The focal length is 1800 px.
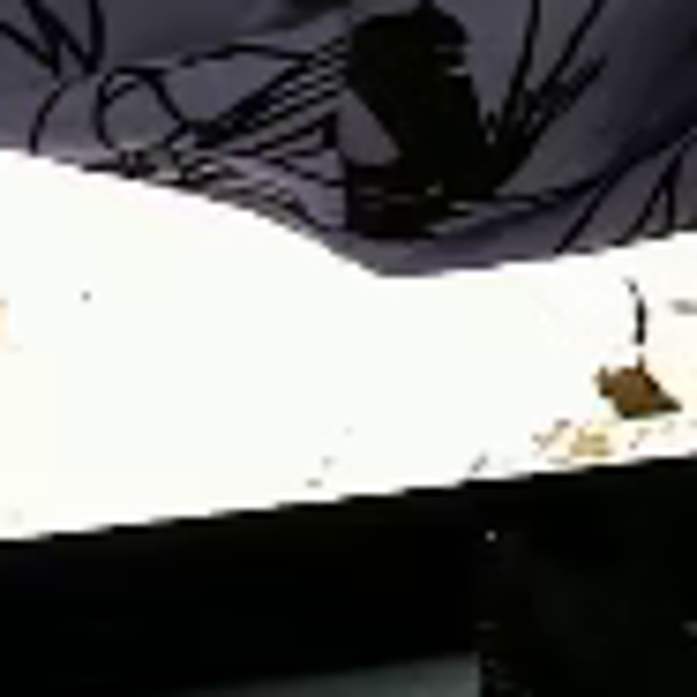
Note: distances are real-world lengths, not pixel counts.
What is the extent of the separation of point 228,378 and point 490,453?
60 millimetres

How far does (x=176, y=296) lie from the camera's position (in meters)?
0.395

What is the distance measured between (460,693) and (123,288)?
0.115m

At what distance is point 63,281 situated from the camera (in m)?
0.392

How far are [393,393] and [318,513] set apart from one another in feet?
0.102

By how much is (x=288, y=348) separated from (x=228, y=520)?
0.132 feet

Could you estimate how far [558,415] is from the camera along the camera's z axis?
1.326ft

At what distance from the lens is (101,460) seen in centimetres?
39.4

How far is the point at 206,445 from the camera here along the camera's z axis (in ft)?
1.303

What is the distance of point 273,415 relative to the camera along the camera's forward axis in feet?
1.306

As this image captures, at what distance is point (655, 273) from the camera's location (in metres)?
0.407

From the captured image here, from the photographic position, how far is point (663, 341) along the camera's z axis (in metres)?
0.407

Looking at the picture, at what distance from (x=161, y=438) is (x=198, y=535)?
0.023 metres

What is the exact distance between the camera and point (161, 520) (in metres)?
0.396

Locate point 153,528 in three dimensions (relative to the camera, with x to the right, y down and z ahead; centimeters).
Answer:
(-4.3, 4.0, 39.6)

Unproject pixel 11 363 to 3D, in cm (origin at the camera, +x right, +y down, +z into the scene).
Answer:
(-7.3, 0.3, 38.9)

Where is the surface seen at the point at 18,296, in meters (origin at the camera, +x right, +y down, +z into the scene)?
(-0.072, -0.011, 0.390)
